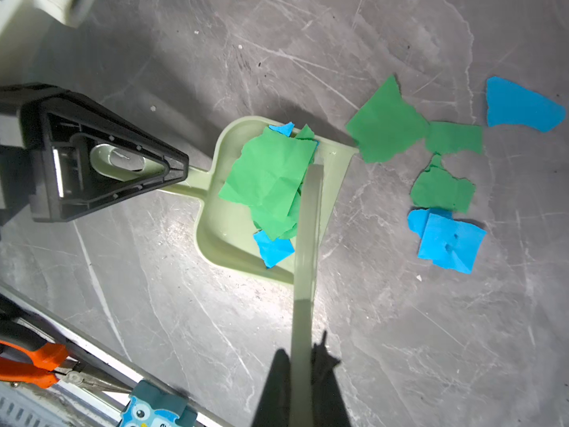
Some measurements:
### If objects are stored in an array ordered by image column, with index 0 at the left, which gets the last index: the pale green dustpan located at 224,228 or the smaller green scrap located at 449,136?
the smaller green scrap

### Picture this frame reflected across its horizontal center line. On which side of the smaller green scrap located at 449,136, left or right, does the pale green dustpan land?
left

